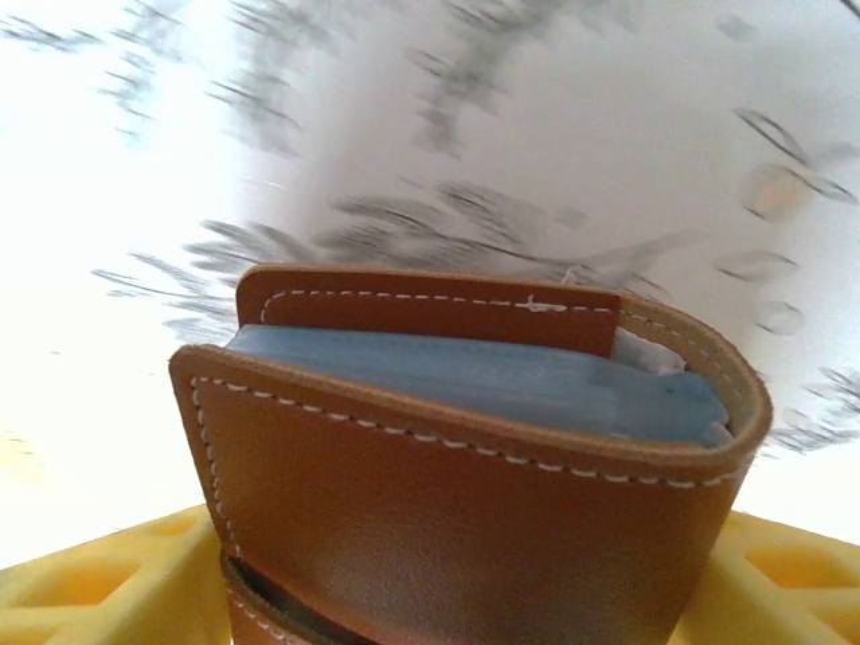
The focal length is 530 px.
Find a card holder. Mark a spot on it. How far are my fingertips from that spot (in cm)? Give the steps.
Where the fingertips would meet: at (440, 522), depth ≈ 9.3 cm
Card holder: at (383, 516), depth ≈ 6.5 cm
Ahead = object depth − fingertip depth = 6.5 − 9.3 = -2.8 cm
Right of the fingertips ≈ -0.7 cm
Down from the fingertips ≈ -1.1 cm
Total distance = √(ahead² + right² + down²) = √((-2.8)² + (-0.7)² + (-1.1)²) = 3.1 cm
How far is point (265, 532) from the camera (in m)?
0.073
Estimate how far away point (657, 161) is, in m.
0.083
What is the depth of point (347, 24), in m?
0.079
